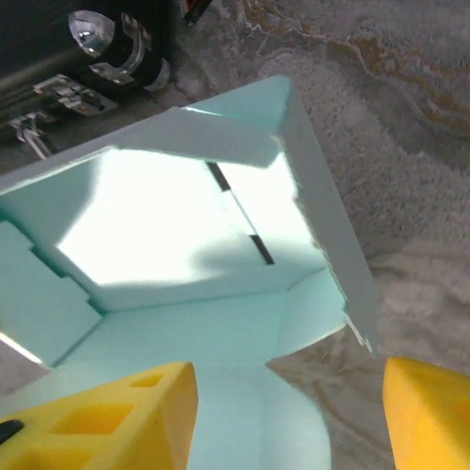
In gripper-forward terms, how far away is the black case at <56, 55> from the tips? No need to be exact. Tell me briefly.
15 centimeters ahead.
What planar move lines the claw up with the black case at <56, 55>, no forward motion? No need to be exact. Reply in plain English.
12 centimeters to the left and 7 centimeters up to line up with the black case at <56, 55>.
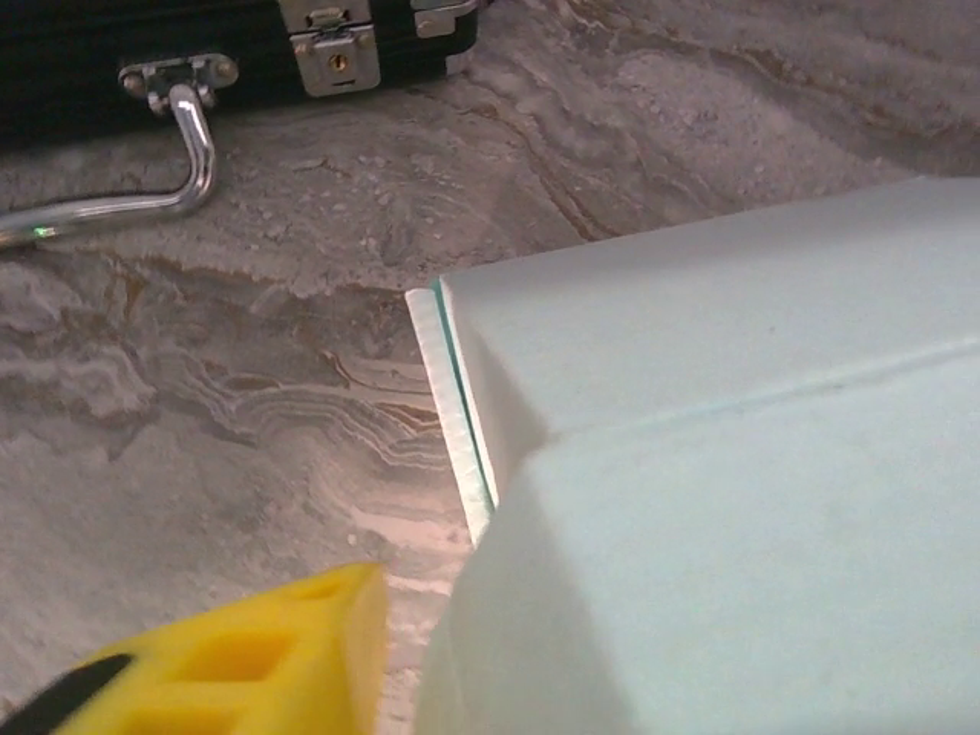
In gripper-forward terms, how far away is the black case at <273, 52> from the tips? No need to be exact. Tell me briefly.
15 centimeters ahead.
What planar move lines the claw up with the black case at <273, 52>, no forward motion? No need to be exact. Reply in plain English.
8 centimeters to the left and 8 centimeters up to line up with the black case at <273, 52>.
